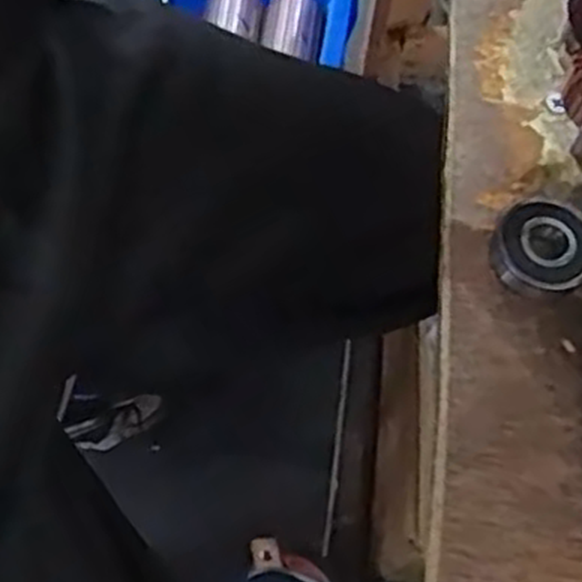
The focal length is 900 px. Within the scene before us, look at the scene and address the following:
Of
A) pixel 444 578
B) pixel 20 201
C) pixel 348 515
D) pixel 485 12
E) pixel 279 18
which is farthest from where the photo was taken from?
pixel 348 515

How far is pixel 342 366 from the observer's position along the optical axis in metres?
0.949

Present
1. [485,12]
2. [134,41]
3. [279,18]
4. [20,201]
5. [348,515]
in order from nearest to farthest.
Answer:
1. [485,12]
2. [20,201]
3. [134,41]
4. [279,18]
5. [348,515]

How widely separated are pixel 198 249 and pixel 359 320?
12.9cm

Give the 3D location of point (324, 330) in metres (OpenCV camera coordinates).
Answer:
(0.023, 0.027, 0.632)

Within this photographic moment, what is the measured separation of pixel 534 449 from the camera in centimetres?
26.8

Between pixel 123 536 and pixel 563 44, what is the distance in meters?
0.280

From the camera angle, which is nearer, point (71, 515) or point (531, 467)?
point (531, 467)

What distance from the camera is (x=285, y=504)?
0.985 m

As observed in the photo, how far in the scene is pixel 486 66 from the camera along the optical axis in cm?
31.8

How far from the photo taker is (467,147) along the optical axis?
30.4 cm

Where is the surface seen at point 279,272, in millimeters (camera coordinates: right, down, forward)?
(-8, -13, 615)

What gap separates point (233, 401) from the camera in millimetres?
958

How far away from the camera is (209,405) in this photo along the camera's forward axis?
37.67 inches

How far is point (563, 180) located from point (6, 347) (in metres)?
0.211

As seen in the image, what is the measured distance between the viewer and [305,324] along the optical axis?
25.13 inches

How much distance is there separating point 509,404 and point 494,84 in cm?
11.4

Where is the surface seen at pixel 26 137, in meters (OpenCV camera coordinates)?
(-0.115, -0.067, 0.384)

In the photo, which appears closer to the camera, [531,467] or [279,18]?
[531,467]

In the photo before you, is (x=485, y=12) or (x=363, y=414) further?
(x=363, y=414)

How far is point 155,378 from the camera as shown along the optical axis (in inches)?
30.83

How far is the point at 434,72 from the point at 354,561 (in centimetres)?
58.9

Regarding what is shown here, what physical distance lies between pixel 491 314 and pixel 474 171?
50mm
